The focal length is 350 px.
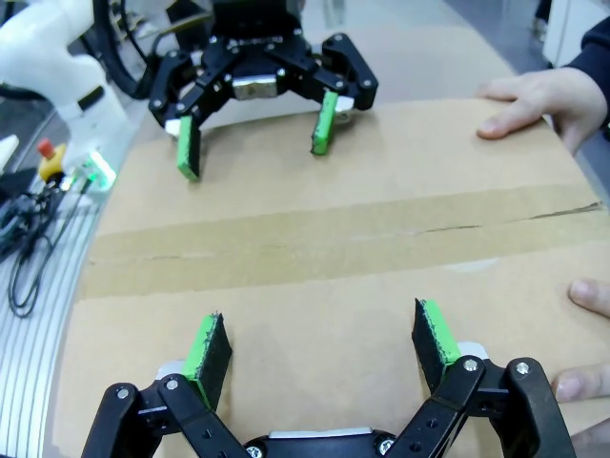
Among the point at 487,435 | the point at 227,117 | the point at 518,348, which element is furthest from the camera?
the point at 227,117

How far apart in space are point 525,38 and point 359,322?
3345 mm

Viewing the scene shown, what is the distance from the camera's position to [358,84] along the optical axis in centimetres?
21.4

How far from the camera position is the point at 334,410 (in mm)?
129

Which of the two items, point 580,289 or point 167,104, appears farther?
point 167,104

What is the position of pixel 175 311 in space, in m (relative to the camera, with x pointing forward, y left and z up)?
(0.167, 0.066, -0.039)

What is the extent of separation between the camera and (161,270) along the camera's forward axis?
184 millimetres

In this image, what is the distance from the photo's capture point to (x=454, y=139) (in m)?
0.217

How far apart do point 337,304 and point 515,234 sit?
105 millimetres

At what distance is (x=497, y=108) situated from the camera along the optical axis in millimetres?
232

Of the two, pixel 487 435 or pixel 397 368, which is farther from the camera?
pixel 397 368

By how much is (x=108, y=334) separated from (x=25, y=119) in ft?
11.346

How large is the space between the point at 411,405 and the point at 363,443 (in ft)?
0.202

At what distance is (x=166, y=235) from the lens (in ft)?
0.652

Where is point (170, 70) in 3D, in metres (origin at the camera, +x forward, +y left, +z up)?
(0.213, 0.096, 0.117)

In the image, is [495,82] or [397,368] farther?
[495,82]

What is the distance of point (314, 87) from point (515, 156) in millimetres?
145

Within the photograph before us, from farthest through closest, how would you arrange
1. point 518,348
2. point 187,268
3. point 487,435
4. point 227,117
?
point 227,117
point 187,268
point 518,348
point 487,435

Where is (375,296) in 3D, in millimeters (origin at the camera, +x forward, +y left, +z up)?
(159, -32, -28)

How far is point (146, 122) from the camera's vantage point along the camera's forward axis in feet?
1.588

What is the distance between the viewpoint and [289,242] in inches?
7.25

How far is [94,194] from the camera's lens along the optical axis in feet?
1.978

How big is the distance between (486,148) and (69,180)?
2.288ft
